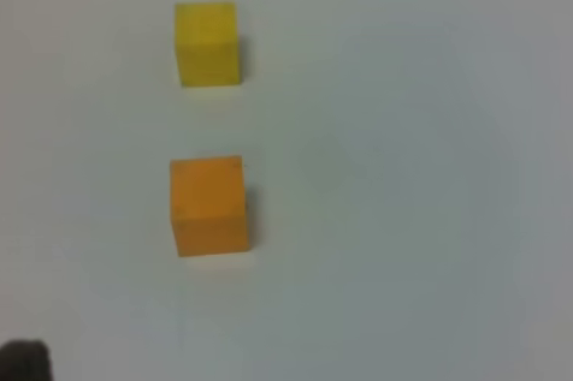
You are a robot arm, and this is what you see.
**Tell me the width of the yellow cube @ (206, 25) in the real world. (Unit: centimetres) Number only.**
3.9

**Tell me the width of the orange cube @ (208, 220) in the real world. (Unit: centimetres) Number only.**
3.8

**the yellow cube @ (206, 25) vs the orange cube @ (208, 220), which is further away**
yellow cube

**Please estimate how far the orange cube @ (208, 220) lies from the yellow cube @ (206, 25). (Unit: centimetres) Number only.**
14.9

